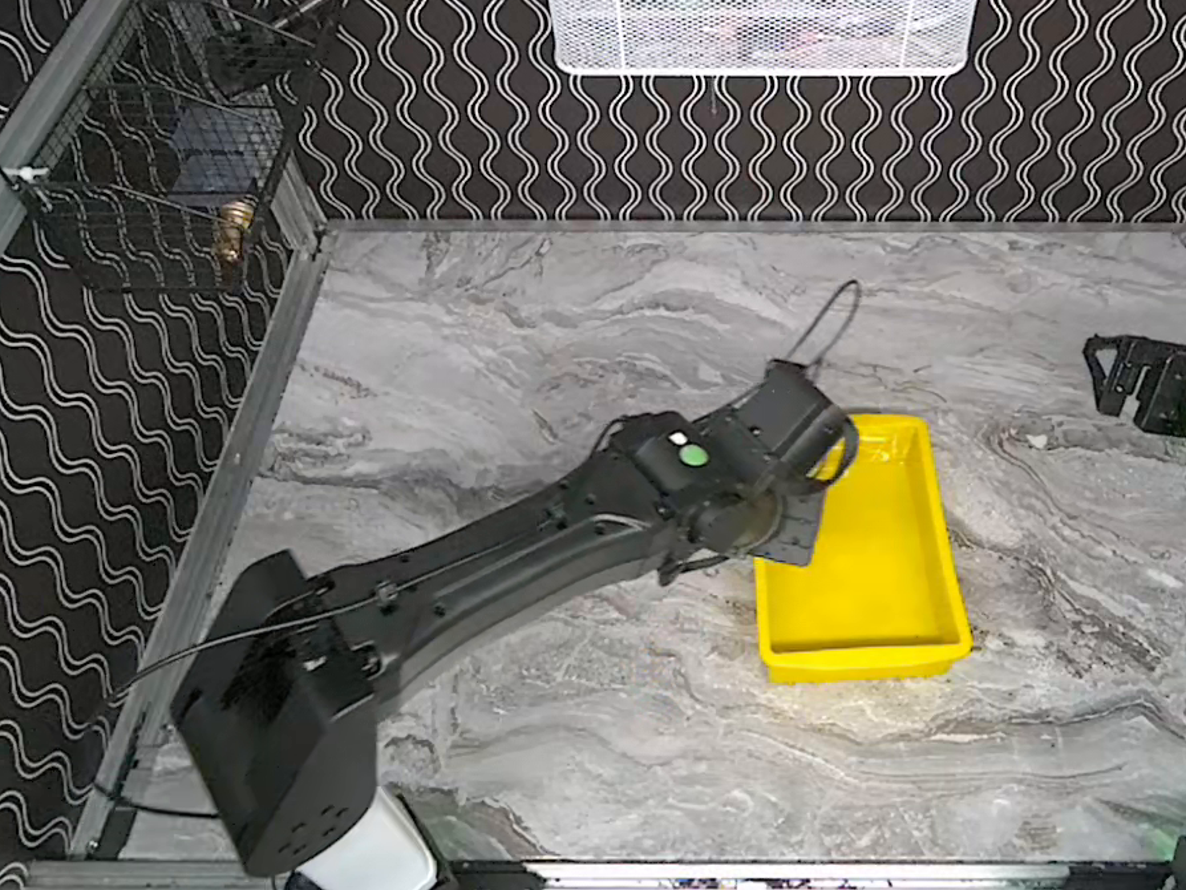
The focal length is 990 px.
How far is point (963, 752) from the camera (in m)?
0.84
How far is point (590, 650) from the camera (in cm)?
89.8
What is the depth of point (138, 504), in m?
0.93
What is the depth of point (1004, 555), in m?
0.96
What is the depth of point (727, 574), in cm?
94.7
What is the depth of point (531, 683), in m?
0.88
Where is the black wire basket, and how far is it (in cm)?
(165, 165), 94.0 cm
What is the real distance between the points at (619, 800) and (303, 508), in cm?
42.9
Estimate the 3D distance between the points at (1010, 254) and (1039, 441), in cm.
27.2
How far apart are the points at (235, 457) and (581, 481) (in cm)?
70.2
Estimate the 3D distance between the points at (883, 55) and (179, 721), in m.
0.75
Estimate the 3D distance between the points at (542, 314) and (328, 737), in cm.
75.6
